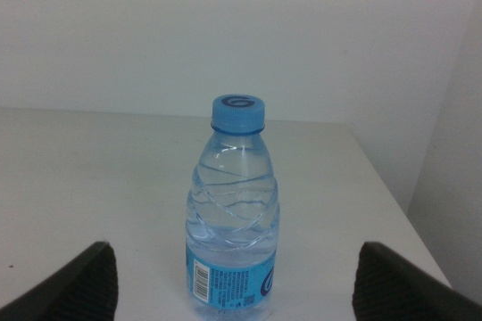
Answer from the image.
The real width of the blue cap at 238,110 is roughly 2.9 cm.
Along the camera's viewing axis, the blue cap at 238,110 is 22.8 cm out.
From the lens, the bottle at 232,205 is about 24.1 cm away.
